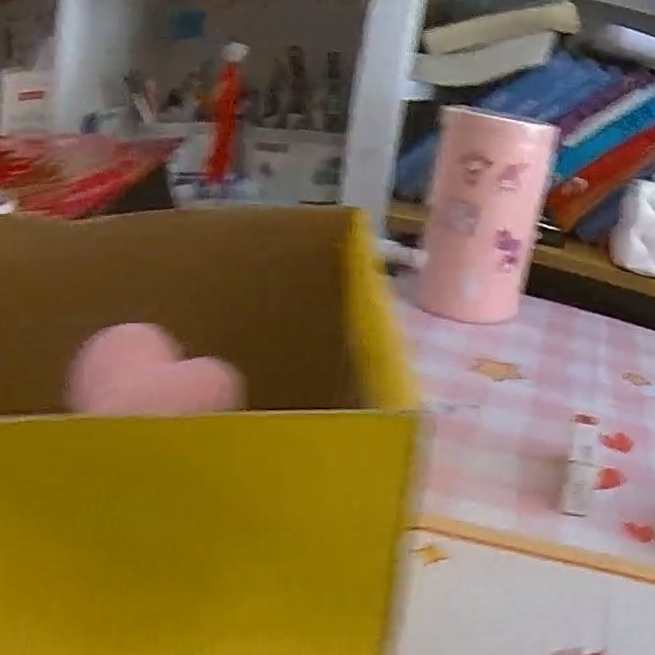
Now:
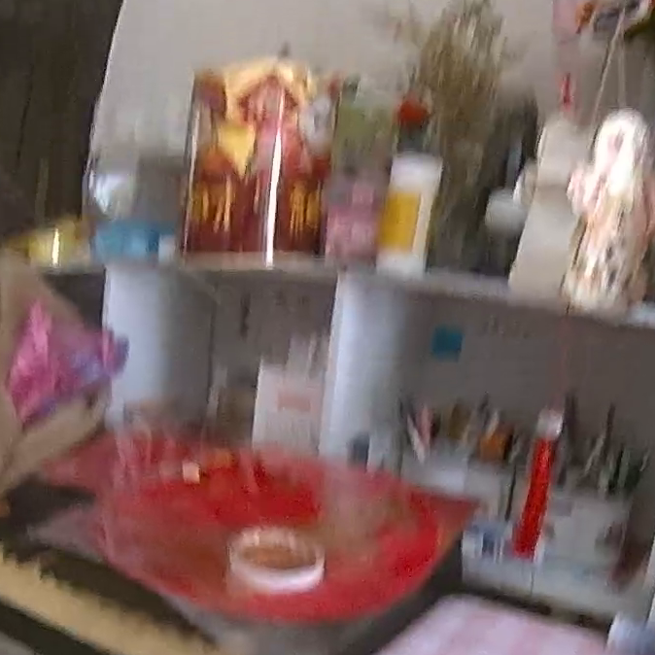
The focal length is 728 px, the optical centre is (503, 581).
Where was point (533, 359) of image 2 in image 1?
[268, 26]
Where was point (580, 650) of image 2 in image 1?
hidden
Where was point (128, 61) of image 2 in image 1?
out of view
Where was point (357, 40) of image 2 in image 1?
out of view
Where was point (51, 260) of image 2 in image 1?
out of view
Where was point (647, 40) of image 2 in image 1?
out of view
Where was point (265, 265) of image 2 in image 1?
out of view
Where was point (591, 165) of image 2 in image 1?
out of view
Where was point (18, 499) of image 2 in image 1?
out of view
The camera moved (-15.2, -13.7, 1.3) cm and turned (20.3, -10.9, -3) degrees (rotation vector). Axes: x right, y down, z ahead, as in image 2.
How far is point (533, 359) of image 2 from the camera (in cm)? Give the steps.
Match in image 1: (268, 26)
Lens distortion: too large to triangulate
Depth ≈ 92.3 cm
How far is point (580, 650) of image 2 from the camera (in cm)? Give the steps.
Match in image 1: hidden, so can't triangulate
Depth ≈ 65.7 cm
